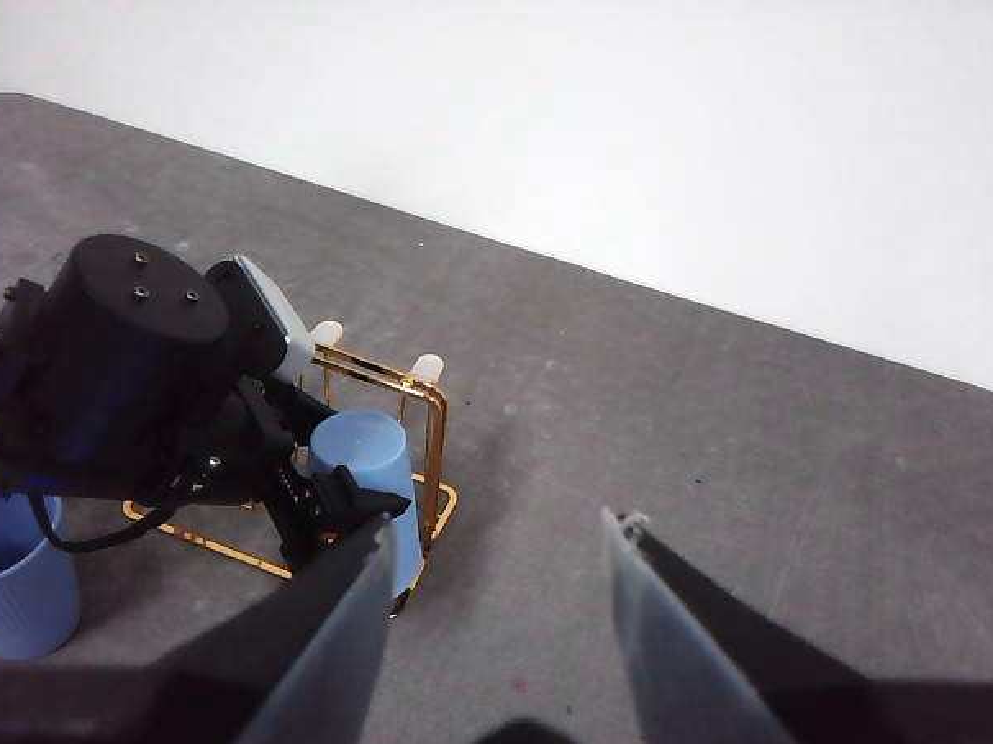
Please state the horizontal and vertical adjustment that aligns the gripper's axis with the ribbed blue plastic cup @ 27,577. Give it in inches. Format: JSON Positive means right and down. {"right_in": -10.6, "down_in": 6.8}
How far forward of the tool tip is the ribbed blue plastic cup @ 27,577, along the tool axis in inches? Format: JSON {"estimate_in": 9.1}
